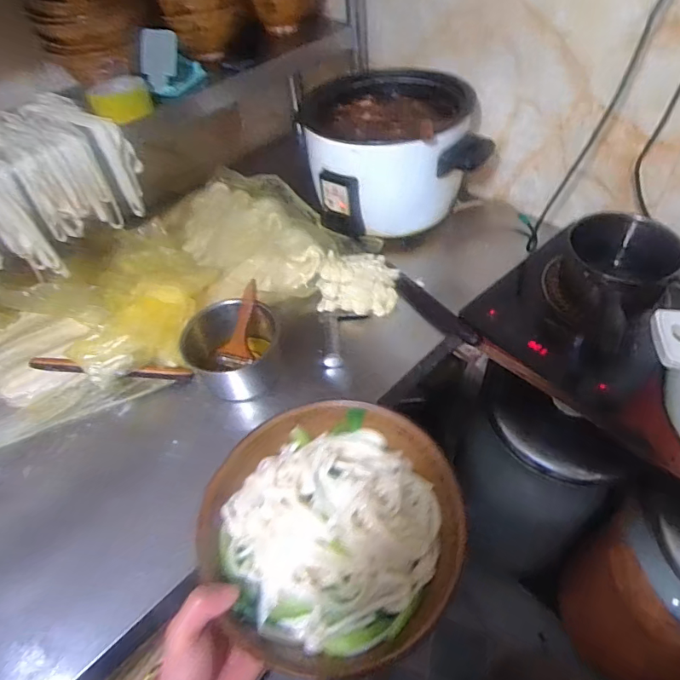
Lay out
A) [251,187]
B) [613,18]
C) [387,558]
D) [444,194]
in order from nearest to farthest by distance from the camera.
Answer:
1. [387,558]
2. [613,18]
3. [444,194]
4. [251,187]

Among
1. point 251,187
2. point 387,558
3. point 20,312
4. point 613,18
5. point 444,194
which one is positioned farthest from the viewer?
point 251,187

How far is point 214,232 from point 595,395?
0.763 m

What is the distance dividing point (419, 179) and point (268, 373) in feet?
1.388

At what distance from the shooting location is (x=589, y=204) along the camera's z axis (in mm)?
893

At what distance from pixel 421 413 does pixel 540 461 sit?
13.55 inches

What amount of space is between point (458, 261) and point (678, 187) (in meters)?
0.363

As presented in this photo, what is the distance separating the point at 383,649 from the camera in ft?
1.130

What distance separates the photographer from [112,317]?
2.487ft

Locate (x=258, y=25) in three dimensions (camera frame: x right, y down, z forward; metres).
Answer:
(-0.161, -0.622, 0.948)

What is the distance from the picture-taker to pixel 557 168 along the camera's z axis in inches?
34.74

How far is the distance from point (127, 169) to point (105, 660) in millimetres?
674

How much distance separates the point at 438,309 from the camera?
32.52 inches

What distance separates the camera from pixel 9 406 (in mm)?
720

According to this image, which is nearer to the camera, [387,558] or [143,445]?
[387,558]

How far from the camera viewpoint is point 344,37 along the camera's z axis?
42.43 inches

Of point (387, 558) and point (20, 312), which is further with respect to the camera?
point (20, 312)

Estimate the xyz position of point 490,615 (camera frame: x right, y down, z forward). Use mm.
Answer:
(369, 676, 1176)

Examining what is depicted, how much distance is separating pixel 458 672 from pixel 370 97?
130.7 cm

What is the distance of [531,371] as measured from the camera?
808 millimetres

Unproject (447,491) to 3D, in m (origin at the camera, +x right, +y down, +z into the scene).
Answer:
(0.088, 0.124, 0.392)

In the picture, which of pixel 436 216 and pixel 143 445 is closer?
pixel 143 445

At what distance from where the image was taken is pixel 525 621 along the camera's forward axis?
3.791 ft
